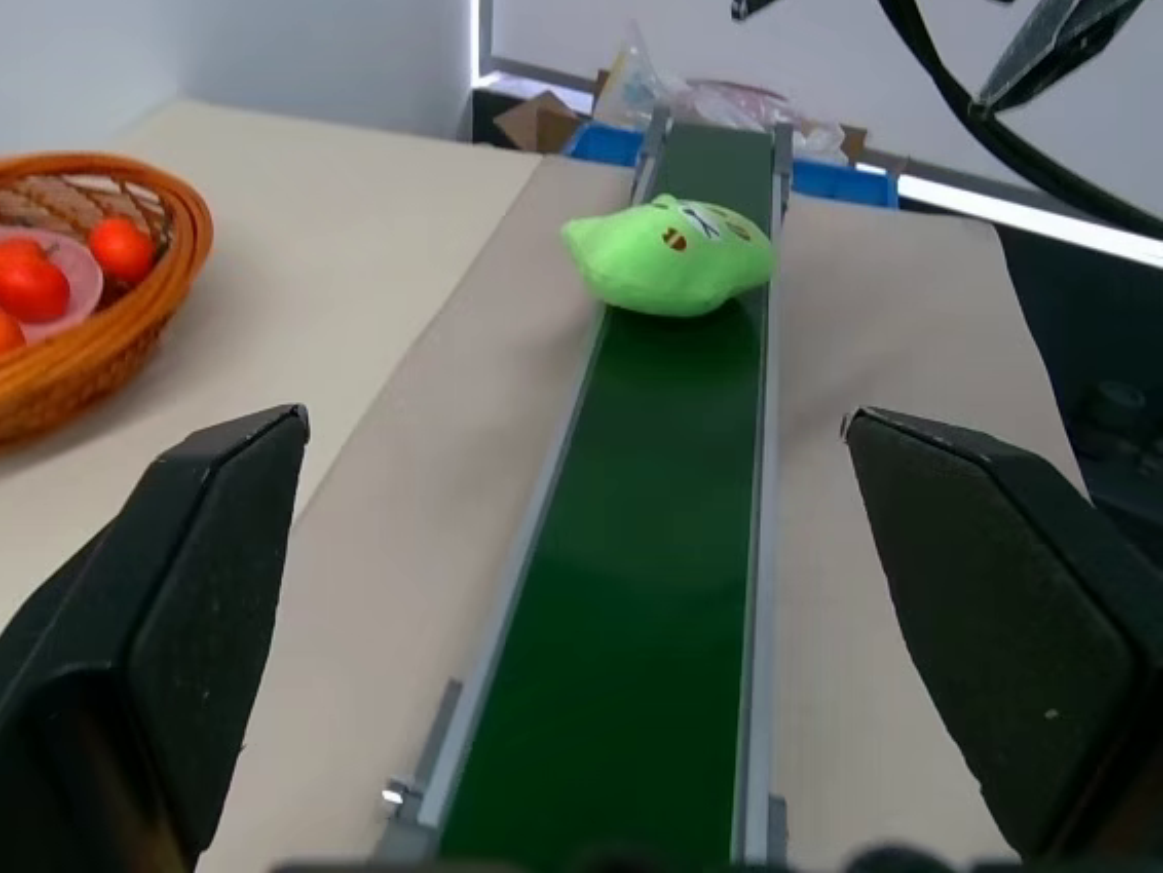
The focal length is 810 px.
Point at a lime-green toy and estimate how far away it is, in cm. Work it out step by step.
Location: (670, 257)
Edge pixels: (655, 197), (690, 317)
Span in the image = sqrt((690 - 655)**2 + (317 - 197)**2) = 125 px
Actual span ~ 6.2 cm
Depth = focal length * actual span / span in the image = 810 * 6.2 / 125 = 40.2 cm
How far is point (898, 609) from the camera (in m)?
0.092
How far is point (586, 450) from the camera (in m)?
0.316
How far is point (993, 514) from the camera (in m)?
0.074
